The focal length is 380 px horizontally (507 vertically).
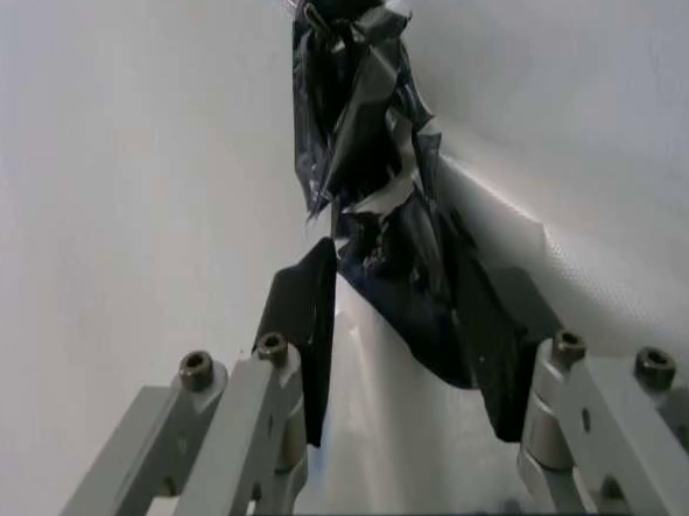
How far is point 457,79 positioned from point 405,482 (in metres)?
0.124

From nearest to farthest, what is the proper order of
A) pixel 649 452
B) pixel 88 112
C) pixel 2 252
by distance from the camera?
pixel 649 452, pixel 88 112, pixel 2 252

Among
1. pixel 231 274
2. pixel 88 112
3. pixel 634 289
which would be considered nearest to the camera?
pixel 634 289

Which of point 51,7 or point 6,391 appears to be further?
point 6,391

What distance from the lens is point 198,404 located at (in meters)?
0.085

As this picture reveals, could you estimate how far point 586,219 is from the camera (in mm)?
130

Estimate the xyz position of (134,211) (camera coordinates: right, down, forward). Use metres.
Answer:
(-0.146, -0.024, 0.266)

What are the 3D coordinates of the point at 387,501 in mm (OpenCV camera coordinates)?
(19, 79, 161)

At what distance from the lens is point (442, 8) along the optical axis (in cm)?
15.1

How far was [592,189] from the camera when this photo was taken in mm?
132

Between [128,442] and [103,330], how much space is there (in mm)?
278

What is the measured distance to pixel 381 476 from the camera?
16.2 cm

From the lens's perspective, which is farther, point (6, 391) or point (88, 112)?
point (6, 391)

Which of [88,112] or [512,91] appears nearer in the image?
[512,91]

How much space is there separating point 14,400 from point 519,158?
1.702 feet

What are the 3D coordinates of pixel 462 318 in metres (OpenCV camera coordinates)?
(0.038, 0.015, 0.121)

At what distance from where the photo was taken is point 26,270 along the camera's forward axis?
36.0 centimetres

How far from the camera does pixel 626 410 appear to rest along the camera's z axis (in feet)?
0.218

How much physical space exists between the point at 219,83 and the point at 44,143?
20.5cm

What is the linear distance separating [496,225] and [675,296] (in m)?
0.056

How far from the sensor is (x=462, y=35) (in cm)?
14.9

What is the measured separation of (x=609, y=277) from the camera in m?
0.124
